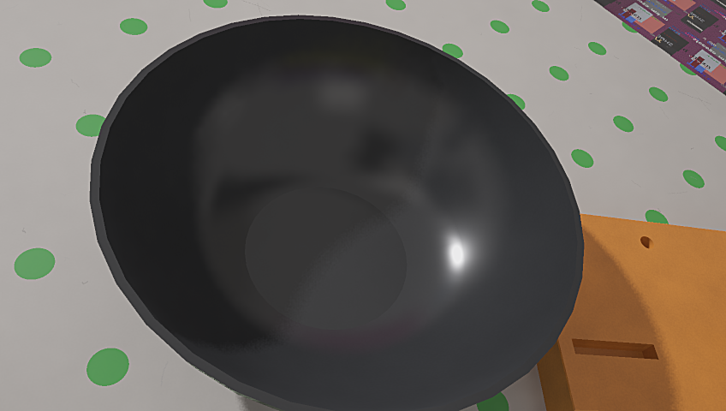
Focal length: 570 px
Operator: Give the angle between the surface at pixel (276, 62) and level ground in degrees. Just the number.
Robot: 65
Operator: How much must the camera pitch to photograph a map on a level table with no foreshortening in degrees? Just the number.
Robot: 38
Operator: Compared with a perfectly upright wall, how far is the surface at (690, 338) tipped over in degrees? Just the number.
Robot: 90
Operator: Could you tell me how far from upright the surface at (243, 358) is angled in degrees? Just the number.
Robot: 43
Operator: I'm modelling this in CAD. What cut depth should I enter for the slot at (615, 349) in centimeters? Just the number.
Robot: 1
